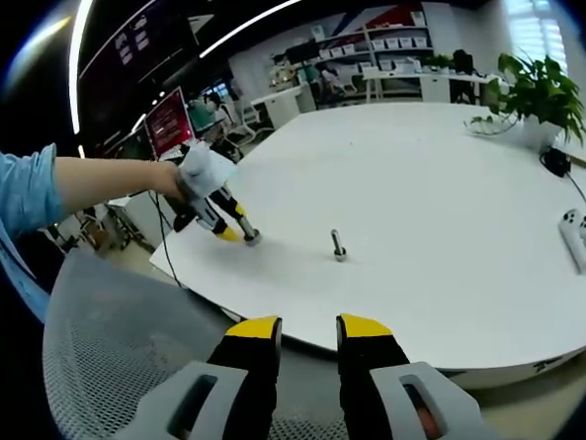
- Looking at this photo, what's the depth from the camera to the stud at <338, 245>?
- 312 mm
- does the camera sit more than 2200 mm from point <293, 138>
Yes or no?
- no
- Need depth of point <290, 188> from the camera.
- 551 mm
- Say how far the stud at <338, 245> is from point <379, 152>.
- 375 mm
